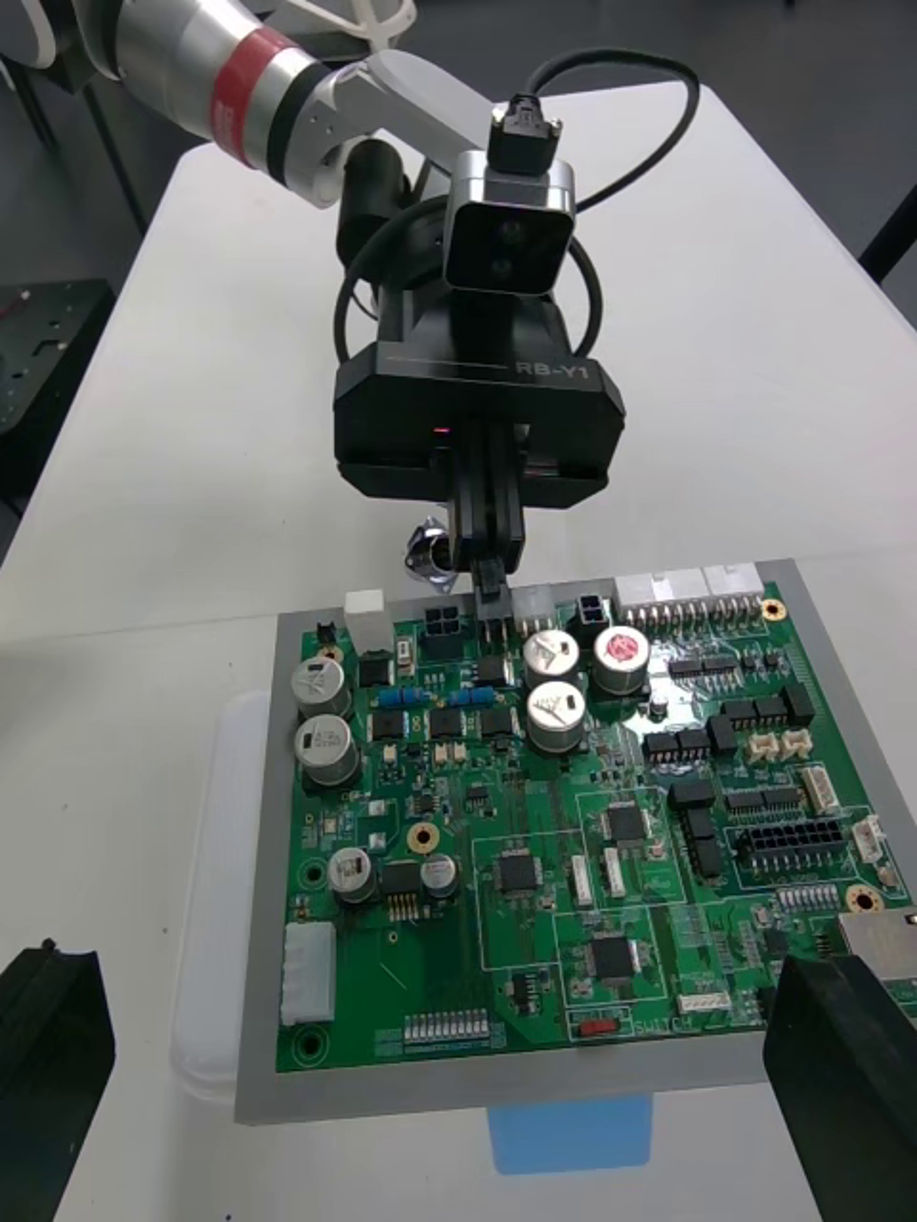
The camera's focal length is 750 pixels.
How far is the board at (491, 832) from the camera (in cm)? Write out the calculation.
Real span ≈ 17.1 cm
Endpoints: (288, 851), (869, 798)
Span in pixels = √((869 - 288)² + (851 - 798)²) = 583 px
Distance = focal length × real span / span in pixels = 750 × 17.1 / 583 = 22.0 cm
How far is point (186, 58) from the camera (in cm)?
37.6
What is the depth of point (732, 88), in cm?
295.4
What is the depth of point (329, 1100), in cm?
18.4
